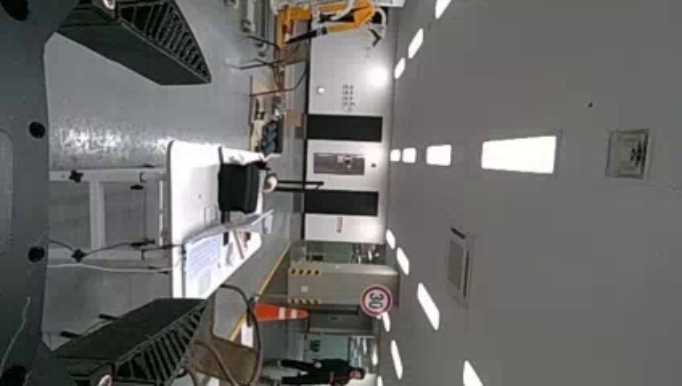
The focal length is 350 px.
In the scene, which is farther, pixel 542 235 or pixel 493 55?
pixel 493 55

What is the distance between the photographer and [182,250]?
1.11 metres

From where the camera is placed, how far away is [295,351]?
9148 millimetres

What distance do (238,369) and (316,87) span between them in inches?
314.98

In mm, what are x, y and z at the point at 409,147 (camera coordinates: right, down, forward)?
(1457, -958, 7484)

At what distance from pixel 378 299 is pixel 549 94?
3407 millimetres

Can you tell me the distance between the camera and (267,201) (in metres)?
6.19

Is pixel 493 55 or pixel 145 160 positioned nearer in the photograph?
pixel 145 160

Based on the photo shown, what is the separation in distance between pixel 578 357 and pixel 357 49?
848.3 cm

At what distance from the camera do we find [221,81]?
338.7cm

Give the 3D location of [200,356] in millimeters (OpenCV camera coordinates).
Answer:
(-800, 934, 1959)

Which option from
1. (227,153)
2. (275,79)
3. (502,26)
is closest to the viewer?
(227,153)

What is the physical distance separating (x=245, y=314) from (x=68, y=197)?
3.65 meters

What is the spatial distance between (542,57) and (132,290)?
328.9 cm

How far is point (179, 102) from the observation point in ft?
8.50

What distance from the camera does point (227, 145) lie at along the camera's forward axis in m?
3.69

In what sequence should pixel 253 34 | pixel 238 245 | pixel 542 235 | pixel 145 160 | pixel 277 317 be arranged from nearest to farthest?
pixel 238 245
pixel 145 160
pixel 542 235
pixel 253 34
pixel 277 317

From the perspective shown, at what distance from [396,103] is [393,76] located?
2.370 ft

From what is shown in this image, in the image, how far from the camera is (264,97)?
5003 millimetres

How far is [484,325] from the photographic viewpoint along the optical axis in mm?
3494

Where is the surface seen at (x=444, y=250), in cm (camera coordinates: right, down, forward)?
(144.4, 81.8, 486.7)

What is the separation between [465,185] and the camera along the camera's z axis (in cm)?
419.5

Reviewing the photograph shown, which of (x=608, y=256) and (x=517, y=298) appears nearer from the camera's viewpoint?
(x=608, y=256)
